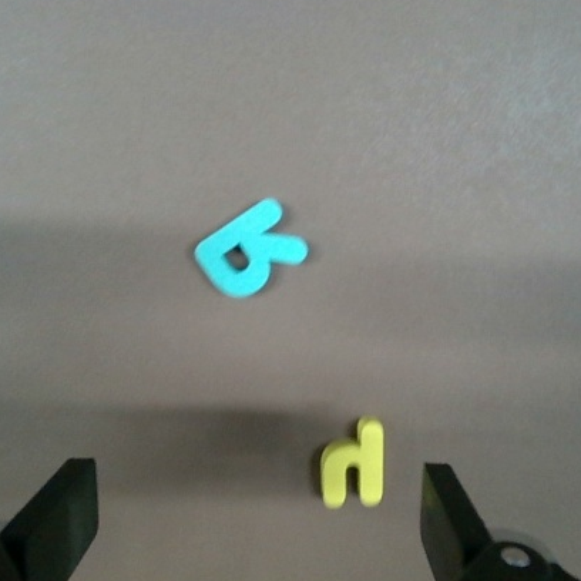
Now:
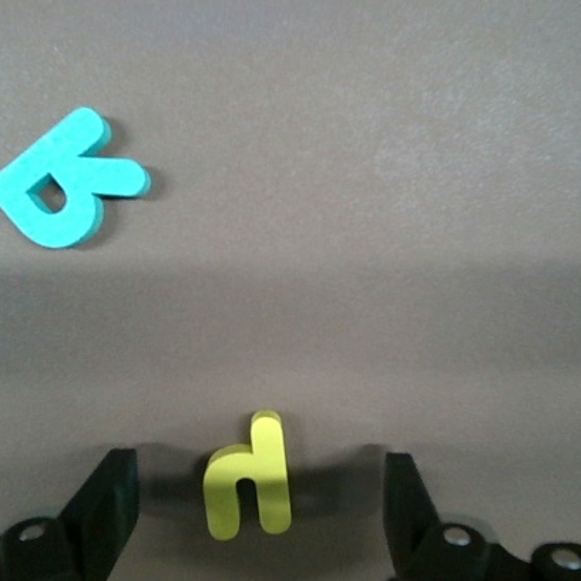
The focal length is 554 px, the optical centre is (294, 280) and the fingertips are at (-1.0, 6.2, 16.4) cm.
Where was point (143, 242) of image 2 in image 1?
[297, 294]
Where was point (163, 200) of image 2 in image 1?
[314, 265]
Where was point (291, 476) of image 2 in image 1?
[385, 466]
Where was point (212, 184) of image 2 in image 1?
[351, 256]
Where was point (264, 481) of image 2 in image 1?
[366, 469]
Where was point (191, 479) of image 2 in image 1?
[310, 463]
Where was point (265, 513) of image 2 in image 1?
[365, 491]
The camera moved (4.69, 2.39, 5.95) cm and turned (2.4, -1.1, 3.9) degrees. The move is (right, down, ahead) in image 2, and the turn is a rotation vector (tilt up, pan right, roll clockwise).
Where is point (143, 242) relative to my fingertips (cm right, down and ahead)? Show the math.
Match in image 1: (297, 294)
Lens distortion: small
Without the rotation = (297, 294) rotated by (-2.4, 1.1, -3.9) degrees = (309, 317)
Shift in x = 309 - 143 = 166 px
Pixels from centre = 309 - 294 = 15 px
Depth = (focal length * move right - pixels from centre * move ahead) / shift = (554 * 4.69 - 15 * 5.95) / 166 = (2598.26 - 89.25) / 166 = 2509.01 / 166 = 15.1 cm
Right of the camera = (x - centre x) * depth / focal length = (143 - 294) * 15.1 / 554 = -4.1 cm
Down from the camera = (y - centre y) * depth / focal length = (242 - 280) * 15.1 / 554 = -1.0 cm
From the fingertips = (right, down, depth) - fingertips = (-4.1, -1.0, 15.1) - (-1.0, 6.2, 16.4) = (-3.1, -7.2, -1.3) cm
If I closed now, would that point be between the fingertips? no
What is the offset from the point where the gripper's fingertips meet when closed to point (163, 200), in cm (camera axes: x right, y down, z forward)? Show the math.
Match in image 1: (314, 265)
Lens distortion: small
Without the rotation = (314, 265) rotated by (-2.4, 1.1, -3.9) degrees = (324, 287)
Shift in x = 324 - 163 = 161 px
Pixels from centre = 324 - 294 = 30 px
Depth = (focal length * move right - pixels from centre * move ahead) / shift = (554 * 4.69 - 30 * 5.95) / 161 = (2598.26 - 178.5) / 161 = 2419.76 / 161 = 15.0 cm
Right of the camera = (x - centre x) * depth / focal length = (163 - 294) * 15.0 / 554 = -3.5 cm
Down from the camera = (y - centre y) * depth / focal length = (200 - 280) * 15.0 / 554 = -2.2 cm
From the fingertips = (right, down, depth) - fingertips = (-3.5, -2.2, 15.0) - (-1.0, 6.2, 16.4) = (-2.5, -8.4, -1.4) cm
If I closed now, would that point be between the fingertips? no
